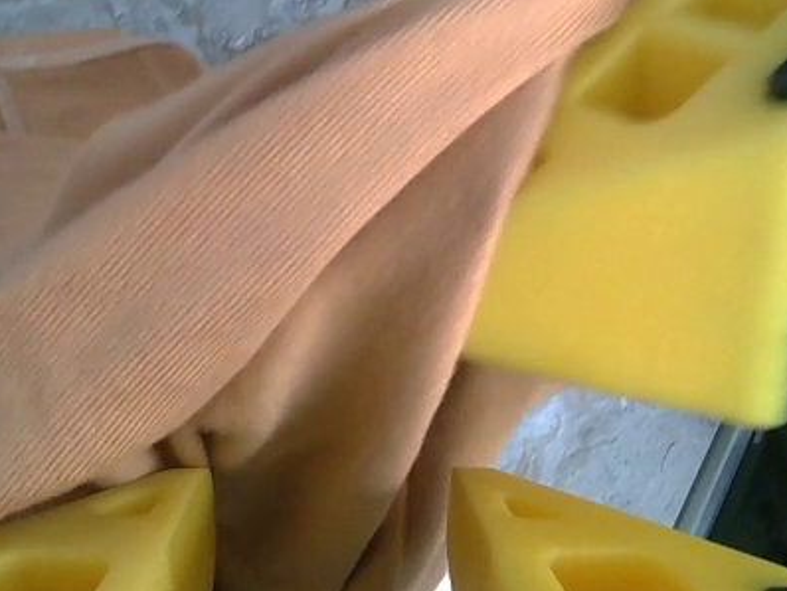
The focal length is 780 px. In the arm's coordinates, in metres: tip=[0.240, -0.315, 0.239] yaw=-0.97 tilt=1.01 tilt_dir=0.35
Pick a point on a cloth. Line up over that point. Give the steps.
Cloth: pixel (109, 263)
Where the gripper would land: (331, 512)
Gap right in the image ≈ -0.031 m
Gap up in the image ≈ 0.014 m
Image right, in the arm's axes = (cos(yaw), sin(yaw)) = (cos(-0.97), sin(-0.97)) = (0.565, -0.825)
Image up, in the arm's axes = (-sin(yaw), cos(yaw)) = (0.825, 0.565)
Move = gap right · image right + gap up · image up = -0.031 · (0.565, -0.825) + 0.014 · (0.825, 0.565) = (-0.006, 0.033) m
Target = tip + move = (0.240, -0.315) + (-0.006, 0.033) = (0.234, -0.282) m
Distance to move = √((-0.006)² + 0.033²) = 0.034 m
Already lined up (within 0.02 m)? 0.034 ≥ 0.02, so no
